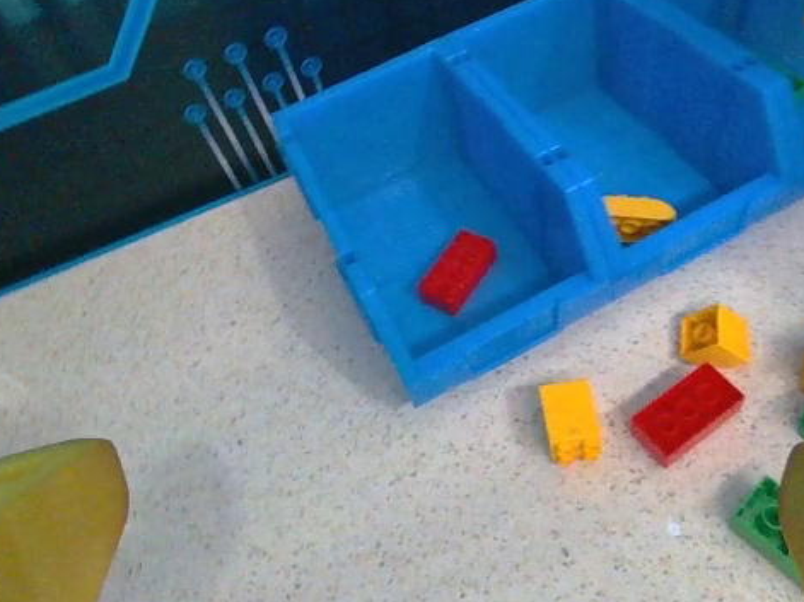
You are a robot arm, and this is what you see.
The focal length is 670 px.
Starting at the small red studded plastic brick at (683, 415) in the picture, which direction, right or left, leads horizontally to the red two-by-four studded plastic brick at (463, 265)?
left
Because of the yellow brick at (572, 427), which side of the frame is the safe lane, left or right?
left
Which way should I push the small red studded plastic brick at (683, 415) to get it farther from the red two-by-four studded plastic brick at (463, 265): right or left, from the camera's view?
right
Pulling the yellow brick at (572, 427) to centre it in the picture: is the leading edge its left or right side?
left
